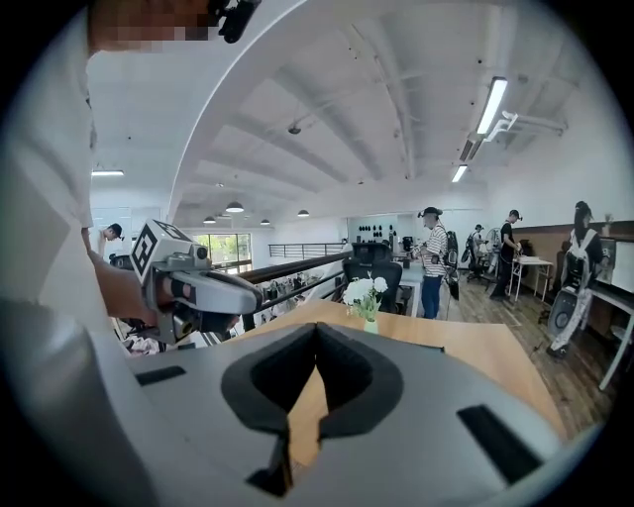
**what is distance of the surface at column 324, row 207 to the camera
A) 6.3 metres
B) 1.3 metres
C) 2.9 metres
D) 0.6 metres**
A

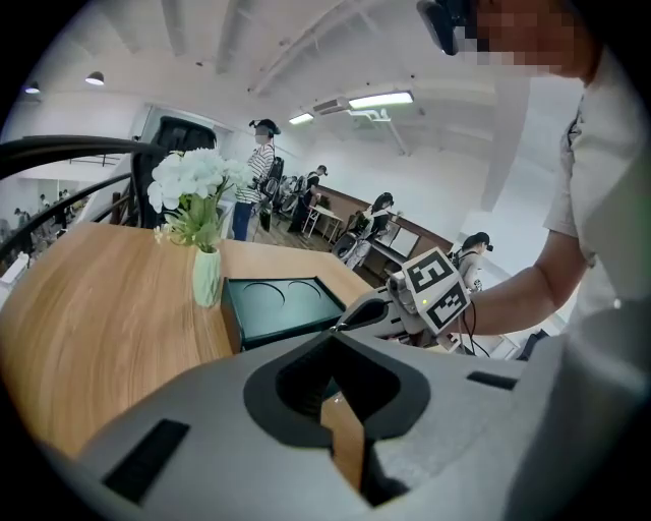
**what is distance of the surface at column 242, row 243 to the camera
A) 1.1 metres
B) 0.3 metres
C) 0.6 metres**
C

